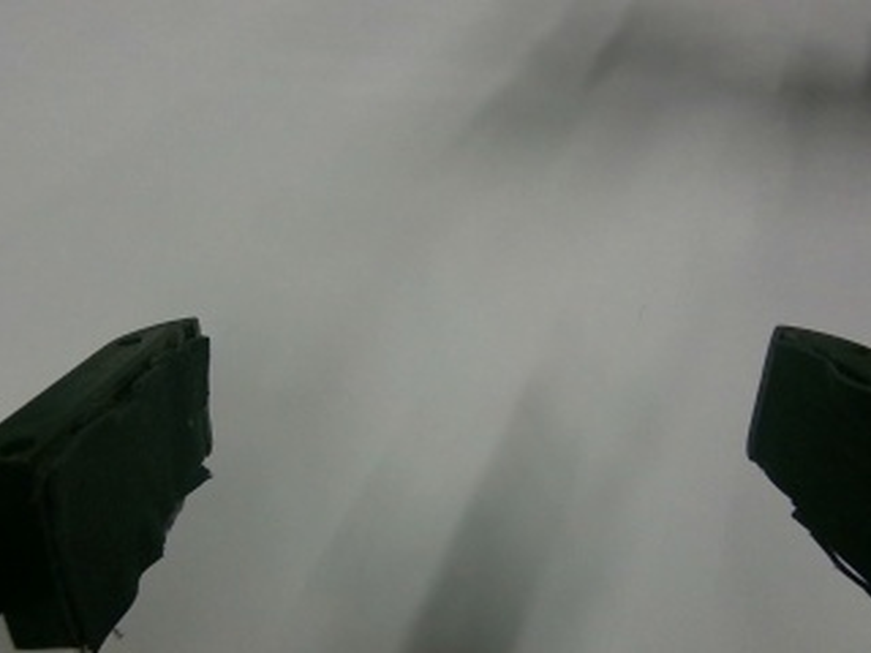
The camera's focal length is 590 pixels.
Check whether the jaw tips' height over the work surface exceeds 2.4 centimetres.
Yes
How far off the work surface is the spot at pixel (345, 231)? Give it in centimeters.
0.0
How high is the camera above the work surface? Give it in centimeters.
14.5
